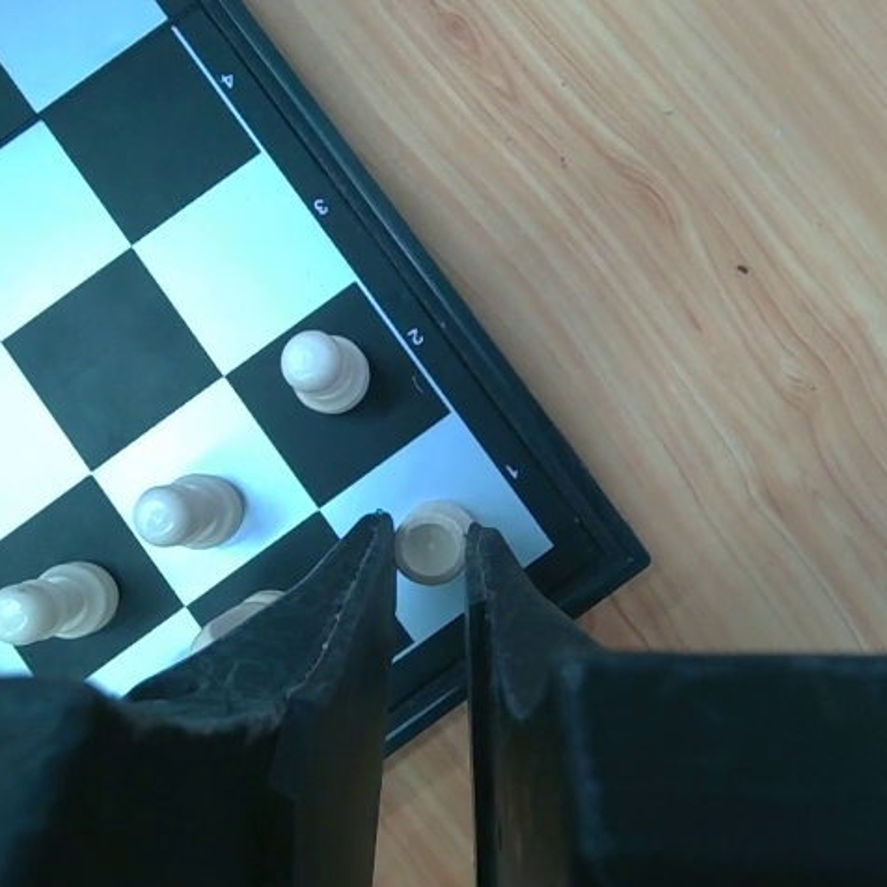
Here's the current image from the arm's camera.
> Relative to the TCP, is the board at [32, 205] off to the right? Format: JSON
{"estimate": false}
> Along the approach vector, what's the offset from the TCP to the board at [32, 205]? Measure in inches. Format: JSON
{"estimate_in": 2.8}
